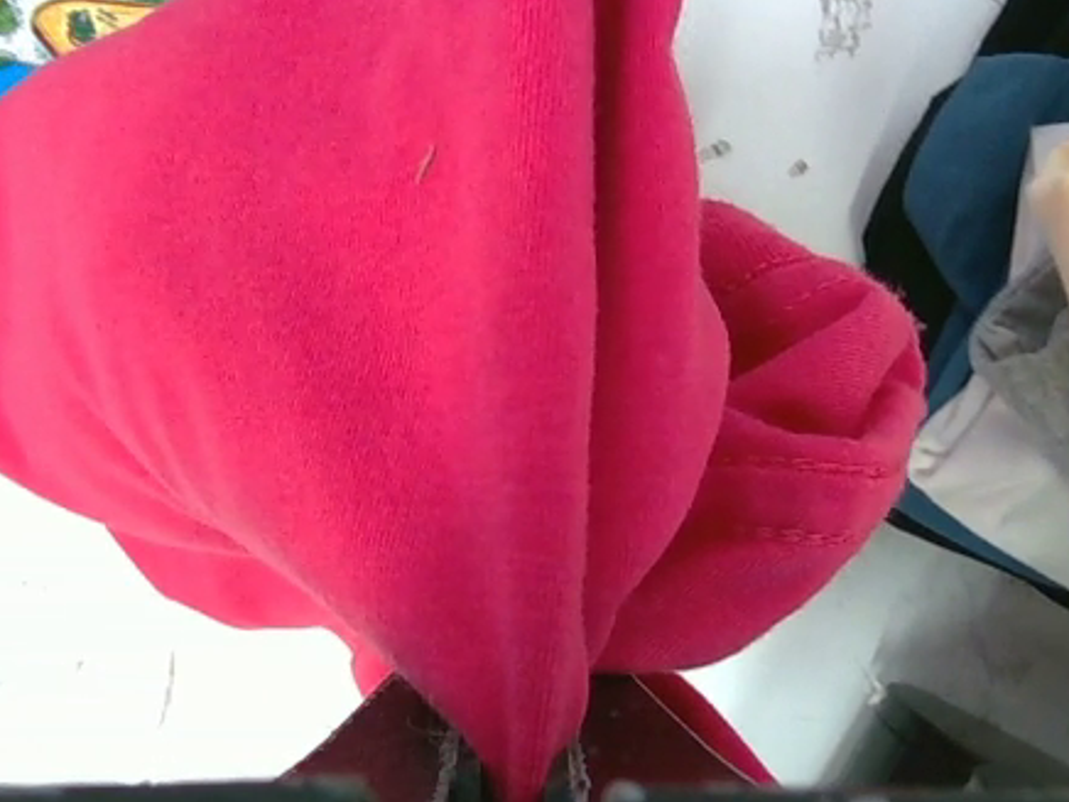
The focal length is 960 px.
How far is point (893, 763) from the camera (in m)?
0.273
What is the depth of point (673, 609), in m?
0.109
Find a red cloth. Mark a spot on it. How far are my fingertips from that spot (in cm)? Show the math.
Where the fingertips would meet: pixel (519, 605), depth ~ 14.9 cm
Red cloth: pixel (332, 283), depth ~ 10.4 cm
Forward = object depth - fingertip depth = 10.4 - 14.9 = -4.5 cm
Right of the fingertips ~ -2.0 cm
Down from the fingertips ~ -4.1 cm
Distance = sqrt(forward**2 + right**2 + down**2) = sqrt((-4.5)**2 + (-2.0)**2 + (-4.1)**2) = 6.4 cm
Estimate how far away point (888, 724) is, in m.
0.282
